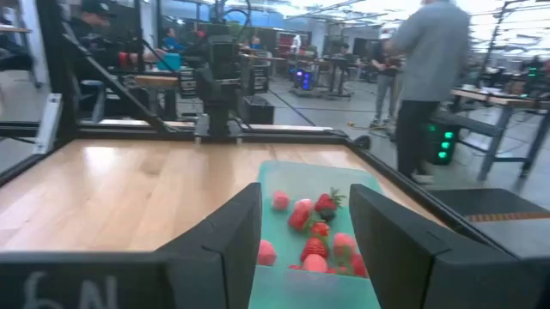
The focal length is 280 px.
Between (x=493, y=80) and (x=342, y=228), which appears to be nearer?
(x=342, y=228)

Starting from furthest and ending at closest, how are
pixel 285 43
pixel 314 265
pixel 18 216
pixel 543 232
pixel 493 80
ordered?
1. pixel 285 43
2. pixel 493 80
3. pixel 543 232
4. pixel 18 216
5. pixel 314 265

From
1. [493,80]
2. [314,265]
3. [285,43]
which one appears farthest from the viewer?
[285,43]

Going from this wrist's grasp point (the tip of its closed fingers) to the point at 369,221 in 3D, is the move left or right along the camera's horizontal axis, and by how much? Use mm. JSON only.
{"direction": "right", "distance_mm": 20}

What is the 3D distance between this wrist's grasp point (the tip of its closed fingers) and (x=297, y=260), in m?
0.26

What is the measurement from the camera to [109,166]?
1.764 ft

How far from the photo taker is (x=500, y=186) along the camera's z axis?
9.259 ft

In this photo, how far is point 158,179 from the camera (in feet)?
1.67

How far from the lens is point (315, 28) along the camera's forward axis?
15.582ft

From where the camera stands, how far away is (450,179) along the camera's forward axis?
2.88m

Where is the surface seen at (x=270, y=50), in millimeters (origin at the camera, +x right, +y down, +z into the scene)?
(-66, -1791, 4840)

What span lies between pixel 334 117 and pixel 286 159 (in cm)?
370.5

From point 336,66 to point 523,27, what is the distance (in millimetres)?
2510

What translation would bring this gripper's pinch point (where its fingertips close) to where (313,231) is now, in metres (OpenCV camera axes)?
(0.044, 0.091, 0.280)

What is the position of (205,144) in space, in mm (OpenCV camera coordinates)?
(-173, -22, 708)

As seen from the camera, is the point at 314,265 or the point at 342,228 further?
the point at 342,228

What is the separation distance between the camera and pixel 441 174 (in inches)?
118.65

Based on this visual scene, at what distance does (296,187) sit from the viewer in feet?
1.58

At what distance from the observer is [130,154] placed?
23.82 inches

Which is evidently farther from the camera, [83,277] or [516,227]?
[516,227]

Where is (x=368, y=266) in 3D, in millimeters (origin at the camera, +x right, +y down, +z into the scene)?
(30, 37, 89)

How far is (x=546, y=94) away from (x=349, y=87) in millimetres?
2706

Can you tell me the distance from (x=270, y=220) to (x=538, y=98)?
3.63 meters

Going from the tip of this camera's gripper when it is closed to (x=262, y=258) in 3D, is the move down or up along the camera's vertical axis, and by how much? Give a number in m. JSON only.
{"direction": "down", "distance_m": 0.103}

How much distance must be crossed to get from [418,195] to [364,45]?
16.269 feet

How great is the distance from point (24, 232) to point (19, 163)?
243 mm

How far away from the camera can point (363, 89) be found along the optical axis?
16.533ft
